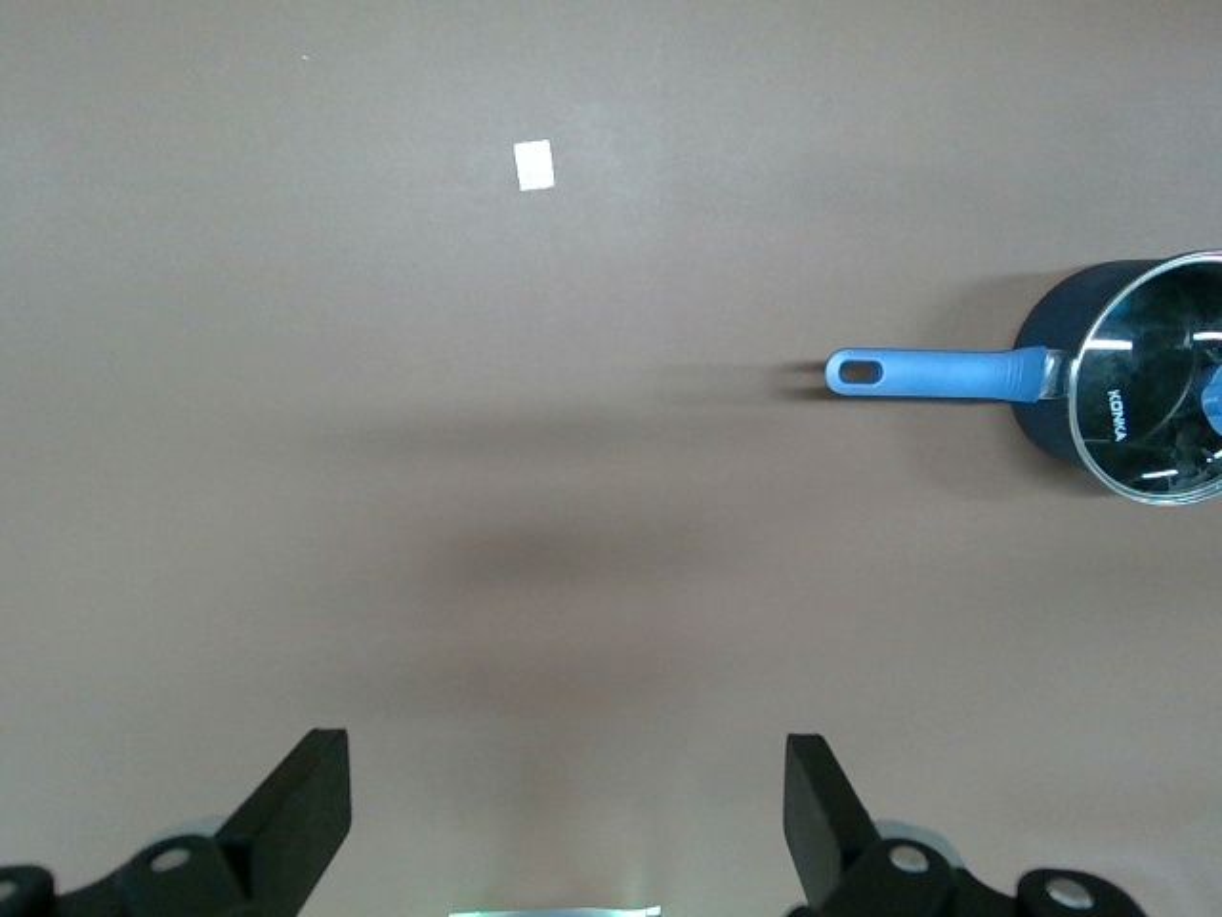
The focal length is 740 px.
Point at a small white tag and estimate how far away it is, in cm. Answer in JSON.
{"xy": [537, 167], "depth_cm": 51.6}
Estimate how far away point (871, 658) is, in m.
0.633
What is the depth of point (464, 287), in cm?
53.5
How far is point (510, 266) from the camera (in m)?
0.533
